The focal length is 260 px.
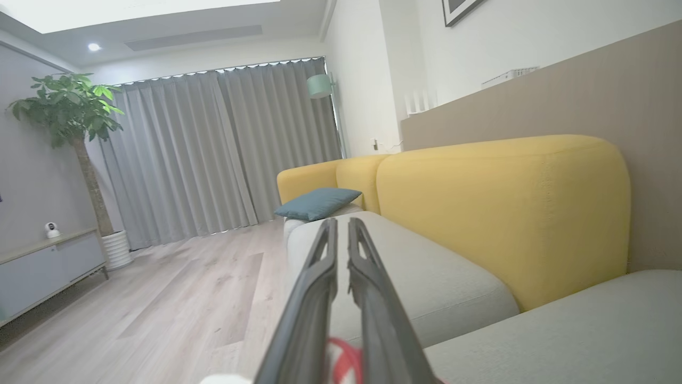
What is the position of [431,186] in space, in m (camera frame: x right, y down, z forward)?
(0.355, -0.066, 1.017)

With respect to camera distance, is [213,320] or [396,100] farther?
[396,100]

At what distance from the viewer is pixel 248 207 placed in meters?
3.553

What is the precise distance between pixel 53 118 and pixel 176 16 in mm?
1490

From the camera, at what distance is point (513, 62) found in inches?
46.00

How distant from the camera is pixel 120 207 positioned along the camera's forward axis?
3.250 meters

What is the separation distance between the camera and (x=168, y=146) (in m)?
3.286

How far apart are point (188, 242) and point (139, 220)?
0.760 m

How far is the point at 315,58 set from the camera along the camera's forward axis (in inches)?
139.79

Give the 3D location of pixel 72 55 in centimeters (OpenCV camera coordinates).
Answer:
(-301.2, -166.3, 272.1)

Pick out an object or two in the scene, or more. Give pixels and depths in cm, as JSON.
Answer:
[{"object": "plant", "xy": [69, 106], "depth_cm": 225.6}]

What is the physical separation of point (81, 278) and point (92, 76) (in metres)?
2.530

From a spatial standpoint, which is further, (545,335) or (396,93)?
(396,93)

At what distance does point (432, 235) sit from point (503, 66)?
0.902 metres

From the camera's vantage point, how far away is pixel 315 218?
161.3 cm

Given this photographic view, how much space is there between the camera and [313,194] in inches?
75.30

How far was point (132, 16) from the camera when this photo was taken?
2325mm

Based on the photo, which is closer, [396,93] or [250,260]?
[396,93]
